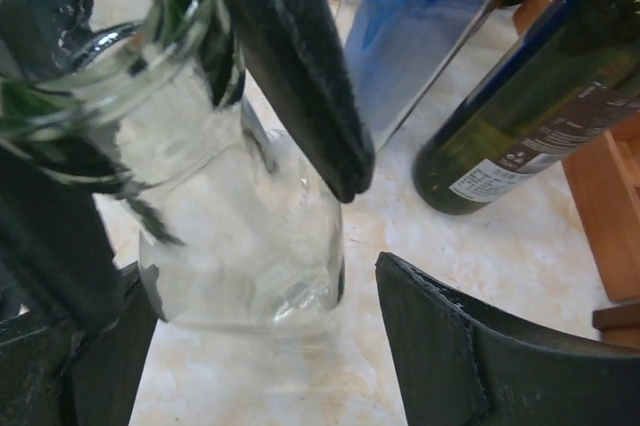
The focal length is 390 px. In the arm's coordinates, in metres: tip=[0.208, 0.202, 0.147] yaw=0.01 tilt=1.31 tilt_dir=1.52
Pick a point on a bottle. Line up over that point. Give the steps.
Bottle: pixel (574, 78)
Spot straight below the gripper: (232, 323)
Error right in the picture ≈ 0.154 m
Error up in the picture ≈ 0.102 m
Picture right, in the arm's axes = (cos(yaw), sin(yaw)) = (cos(0.01), sin(0.01)) = (1.000, 0.010)
Picture up, in the arm's axes = (-sin(yaw), cos(yaw)) = (-0.010, 1.000)
Move = error right * picture right + error up * picture up = 0.154 * (1.000, 0.010) + 0.102 * (-0.010, 1.000) = (0.153, 0.104) m
Goal = tip + move = (0.208, 0.202) + (0.153, 0.104) = (0.361, 0.306) m
Distance to move = sqrt(0.153^2 + 0.104^2) = 0.185 m
Already lined up (within 0.02 m)? 0.185 >= 0.02, so no
